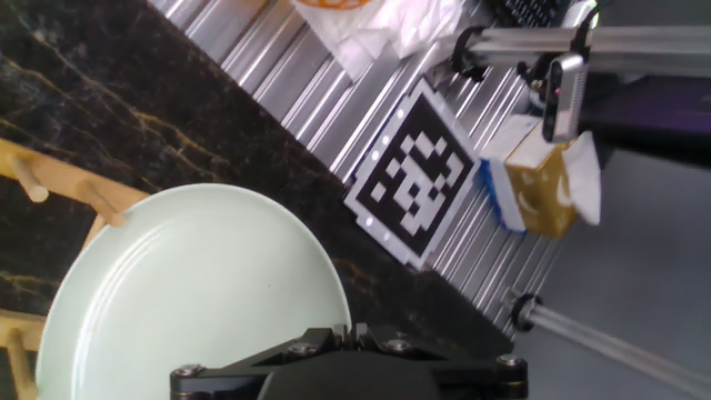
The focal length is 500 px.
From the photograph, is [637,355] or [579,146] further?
[637,355]

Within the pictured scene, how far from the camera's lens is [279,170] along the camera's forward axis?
0.486 meters

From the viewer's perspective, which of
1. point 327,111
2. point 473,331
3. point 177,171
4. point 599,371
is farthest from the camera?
point 599,371

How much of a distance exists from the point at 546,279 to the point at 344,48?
0.707 meters

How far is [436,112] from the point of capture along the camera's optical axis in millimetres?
614

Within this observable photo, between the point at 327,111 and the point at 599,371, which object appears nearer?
the point at 327,111

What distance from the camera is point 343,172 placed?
543 mm

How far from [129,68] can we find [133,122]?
0.041 meters

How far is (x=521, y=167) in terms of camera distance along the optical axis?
25.41 inches

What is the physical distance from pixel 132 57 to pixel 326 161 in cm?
21.0

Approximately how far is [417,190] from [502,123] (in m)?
0.191

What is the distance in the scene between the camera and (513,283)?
32.93 inches

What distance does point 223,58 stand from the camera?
0.427 metres

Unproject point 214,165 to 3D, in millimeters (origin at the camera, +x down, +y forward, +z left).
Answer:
(-27, 441, 126)

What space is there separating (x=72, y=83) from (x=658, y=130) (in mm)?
614

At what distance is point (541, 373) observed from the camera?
3.164 ft

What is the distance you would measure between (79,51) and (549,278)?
3.066ft

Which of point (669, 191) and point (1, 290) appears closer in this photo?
point (1, 290)

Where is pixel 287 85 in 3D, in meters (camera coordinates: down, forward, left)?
(-0.104, 0.474, 0.067)

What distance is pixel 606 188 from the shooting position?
1.087 m

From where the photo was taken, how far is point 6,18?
323 millimetres

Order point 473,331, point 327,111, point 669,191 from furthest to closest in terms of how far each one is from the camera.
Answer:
point 669,191
point 473,331
point 327,111

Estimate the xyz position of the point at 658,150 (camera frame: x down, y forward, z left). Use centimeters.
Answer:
(-5.9, 66.2, -39.3)
